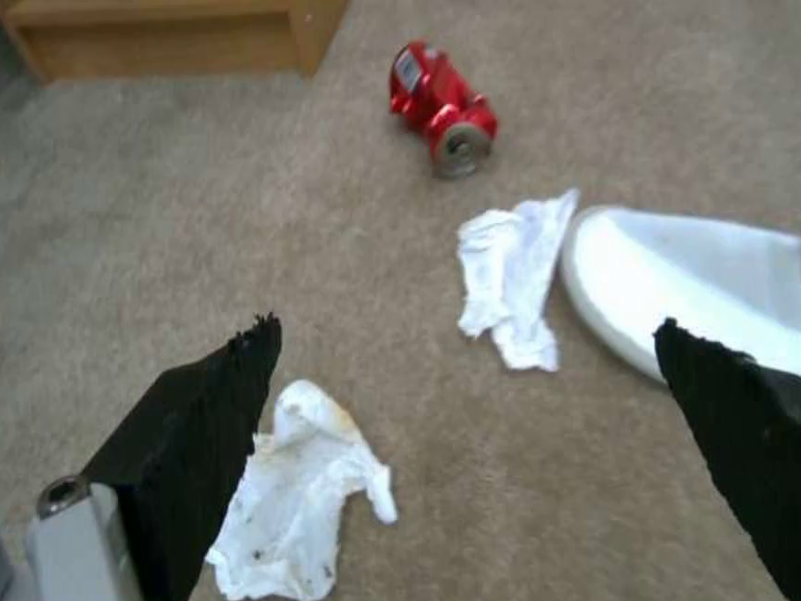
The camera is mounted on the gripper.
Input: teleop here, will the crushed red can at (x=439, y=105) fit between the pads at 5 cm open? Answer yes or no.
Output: No.
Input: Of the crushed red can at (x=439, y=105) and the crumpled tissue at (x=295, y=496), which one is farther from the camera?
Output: The crushed red can sits farther back.
